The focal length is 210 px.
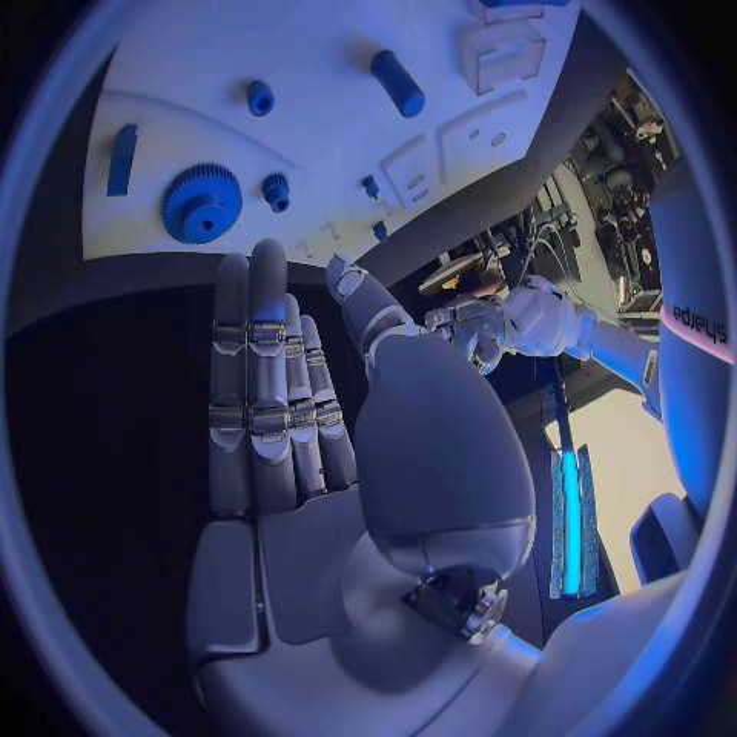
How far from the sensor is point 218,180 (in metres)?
0.097

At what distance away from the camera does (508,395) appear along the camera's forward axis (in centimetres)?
248.9

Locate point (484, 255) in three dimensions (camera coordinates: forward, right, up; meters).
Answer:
(1.296, 0.899, 0.663)

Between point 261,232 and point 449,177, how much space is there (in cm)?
24.7

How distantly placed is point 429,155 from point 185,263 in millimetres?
276

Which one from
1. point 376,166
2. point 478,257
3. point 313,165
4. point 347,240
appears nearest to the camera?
point 313,165

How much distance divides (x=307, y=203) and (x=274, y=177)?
0.187ft

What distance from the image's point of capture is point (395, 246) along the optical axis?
0.421 metres

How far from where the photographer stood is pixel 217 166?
9.4cm

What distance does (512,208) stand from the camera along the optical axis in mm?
438

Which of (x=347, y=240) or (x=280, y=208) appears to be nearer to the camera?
(x=280, y=208)

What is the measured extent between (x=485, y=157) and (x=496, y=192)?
18.7cm

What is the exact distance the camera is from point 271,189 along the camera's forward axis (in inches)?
5.17

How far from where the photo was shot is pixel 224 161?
0.095 m

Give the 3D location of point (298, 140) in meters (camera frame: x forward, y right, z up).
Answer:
(0.111, -0.046, 0.131)

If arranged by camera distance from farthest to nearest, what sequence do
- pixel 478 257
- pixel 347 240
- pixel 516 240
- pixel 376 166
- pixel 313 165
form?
pixel 478 257
pixel 516 240
pixel 347 240
pixel 376 166
pixel 313 165

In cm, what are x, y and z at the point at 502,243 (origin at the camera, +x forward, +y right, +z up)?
(108.2, 91.5, 65.0)

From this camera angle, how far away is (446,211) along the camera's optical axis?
0.346 metres

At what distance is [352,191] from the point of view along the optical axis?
0.198m

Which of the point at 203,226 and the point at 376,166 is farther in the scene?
the point at 376,166

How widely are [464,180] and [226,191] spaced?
313mm

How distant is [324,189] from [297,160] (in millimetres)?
52

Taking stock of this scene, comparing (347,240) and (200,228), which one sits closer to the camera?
(200,228)
